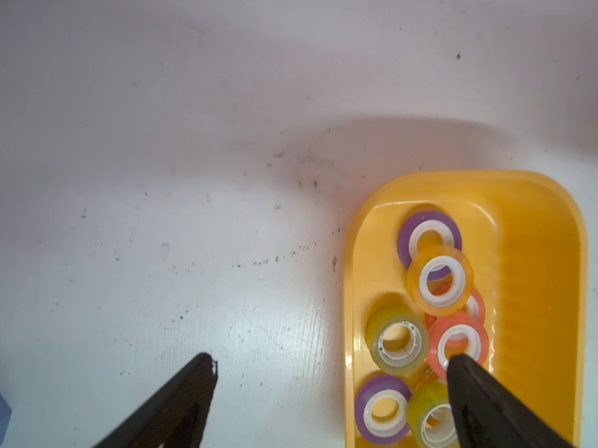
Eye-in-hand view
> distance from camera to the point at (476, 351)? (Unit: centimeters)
21.3
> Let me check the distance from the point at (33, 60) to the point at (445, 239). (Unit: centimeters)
32.9
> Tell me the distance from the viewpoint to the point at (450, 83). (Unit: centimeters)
20.6
